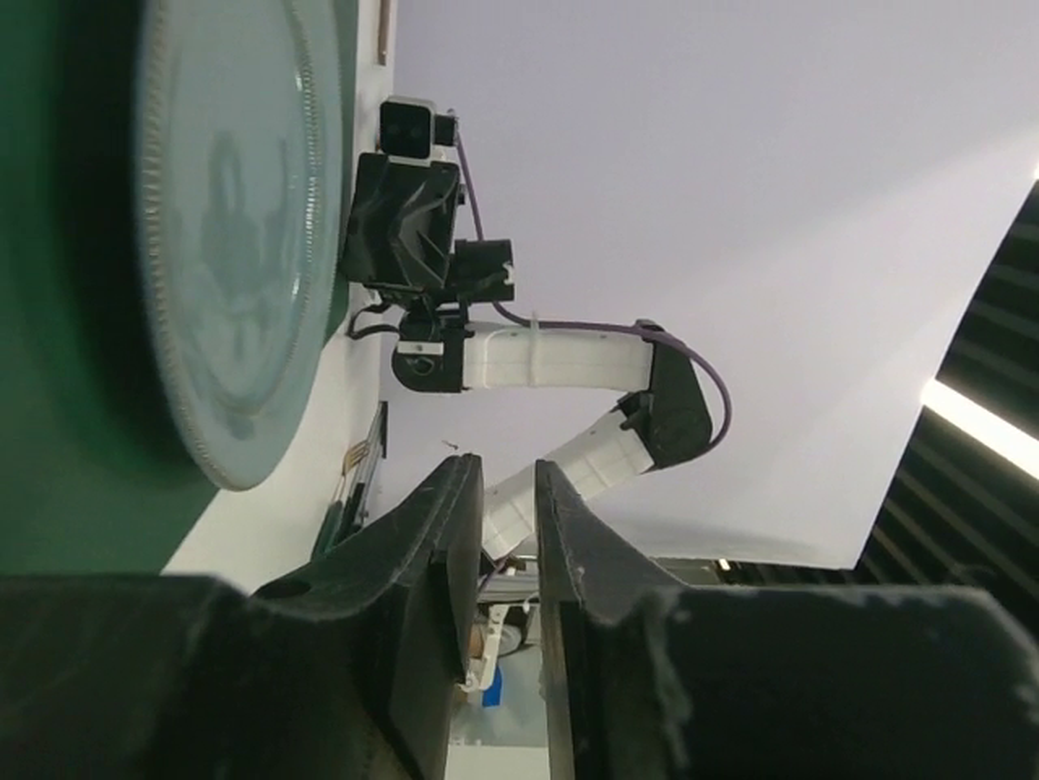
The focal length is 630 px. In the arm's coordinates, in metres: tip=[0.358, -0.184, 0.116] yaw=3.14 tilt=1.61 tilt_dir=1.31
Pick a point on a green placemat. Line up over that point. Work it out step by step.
Green placemat: pixel (103, 491)
Going straight down, the gripper lands at: (32, 435)
Gap right in the picture ≈ -0.036 m (measured in the arm's xy plane; from this camera angle, the point appears right of the landing spot)
Gap up in the picture ≈ 0.004 m
Picture right, in the arm's axes = (cos(yaw), sin(yaw)) = (cos(3.14), sin(3.14)) = (-1.000, 0.002)
Picture up, in the arm's axes = (-sin(yaw), cos(yaw)) = (-0.002, -1.000)
Move = gap right × picture right + gap up × picture up = -0.036 × (-1.000, 0.002) + 0.004 × (-0.002, -1.000) = (0.036, -0.004) m
Goal = tip + move = (0.358, -0.184) + (0.036, -0.004) = (0.394, -0.188) m
Distance to move = √(0.036² + (-0.004)²) = 0.036 m
Lined up to begin with (within 0.02 m)? 0.036 ≥ 0.02, so no
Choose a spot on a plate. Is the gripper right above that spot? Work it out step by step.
Plate: pixel (239, 98)
Going straight down, the gripper lands at: (32, 435)
Gap right in the picture ≈ -0.028 m (measured in the arm's xy plane; from this camera angle, the point appears right of the landing spot)
Gap up in the picture ≈ -0.135 m (measured in the arm's xy plane; from this camera angle, the point appears above the landing spot)
Picture right, in the arm's axes = (cos(yaw), sin(yaw)) = (cos(3.14), sin(3.14)) = (-1.000, 0.002)
Picture up, in the arm's axes = (-sin(yaw), cos(yaw)) = (-0.002, -1.000)
Move = gap right × picture right + gap up × picture up = -0.028 × (-1.000, 0.002) + (-0.135) × (-0.002, -1.000) = (0.028, 0.135) m
Goal = tip + move = (0.358, -0.184) + (0.028, 0.135) = (0.386, -0.049) m
Distance to move = √(0.028² + 0.135²) = 0.138 m
Lined up (within 0.02 m)? 0.138 ≥ 0.02, so no
